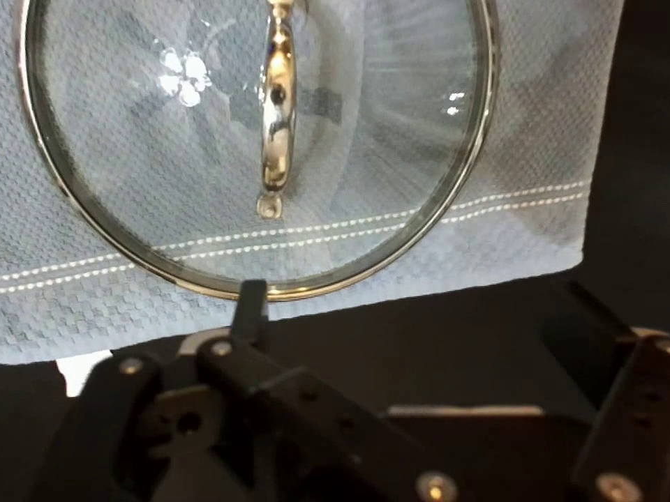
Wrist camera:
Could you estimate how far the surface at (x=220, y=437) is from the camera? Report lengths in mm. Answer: around 116 millimeters
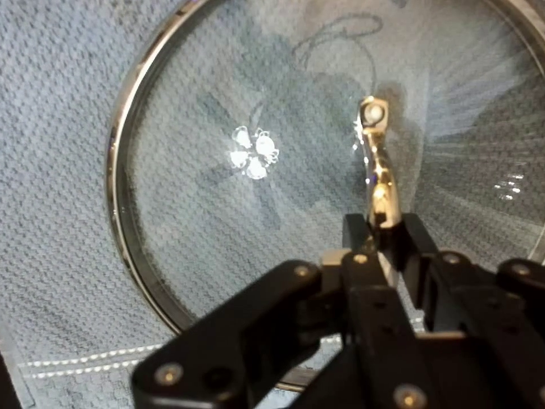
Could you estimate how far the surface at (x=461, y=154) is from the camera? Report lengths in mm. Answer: around 221 millimeters
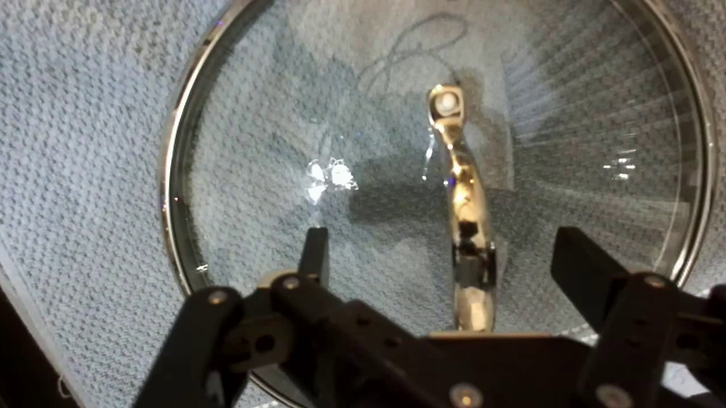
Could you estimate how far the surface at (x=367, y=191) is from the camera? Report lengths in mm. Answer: around 200 millimeters
